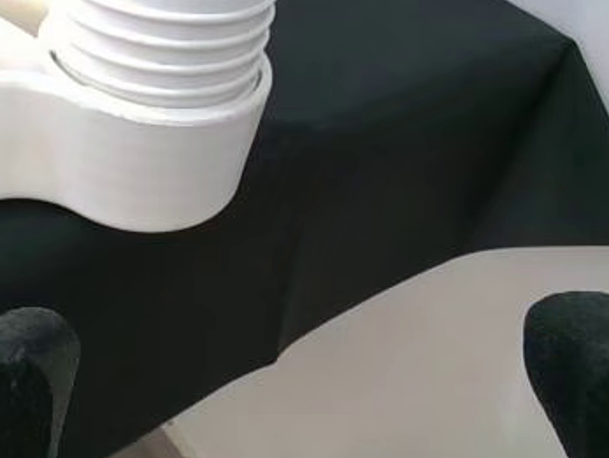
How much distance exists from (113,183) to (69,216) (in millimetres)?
23

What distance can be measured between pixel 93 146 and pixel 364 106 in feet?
0.42

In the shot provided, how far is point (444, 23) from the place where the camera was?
1.151ft

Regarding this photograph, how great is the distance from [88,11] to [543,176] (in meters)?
0.27

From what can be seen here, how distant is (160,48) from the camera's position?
0.572ft

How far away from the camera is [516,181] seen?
0.39m

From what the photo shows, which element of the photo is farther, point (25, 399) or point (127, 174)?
point (127, 174)

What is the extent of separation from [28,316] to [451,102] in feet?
0.85

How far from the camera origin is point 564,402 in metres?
0.09

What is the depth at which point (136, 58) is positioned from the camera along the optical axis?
17.5 centimetres

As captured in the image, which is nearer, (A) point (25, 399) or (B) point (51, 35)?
(A) point (25, 399)

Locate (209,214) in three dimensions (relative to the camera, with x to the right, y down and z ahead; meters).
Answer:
(-0.029, -0.004, 0.222)

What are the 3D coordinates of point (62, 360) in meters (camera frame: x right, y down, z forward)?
(-0.031, 0.017, 0.091)

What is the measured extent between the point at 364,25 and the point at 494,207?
131 millimetres

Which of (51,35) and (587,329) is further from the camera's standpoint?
(51,35)

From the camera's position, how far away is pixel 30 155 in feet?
0.64

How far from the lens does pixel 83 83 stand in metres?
0.19

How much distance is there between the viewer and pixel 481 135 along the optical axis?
351mm

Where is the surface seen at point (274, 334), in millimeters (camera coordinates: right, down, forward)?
(-14, 48, 327)

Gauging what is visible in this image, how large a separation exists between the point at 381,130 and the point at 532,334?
20.2cm

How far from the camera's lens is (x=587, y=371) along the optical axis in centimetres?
8.5
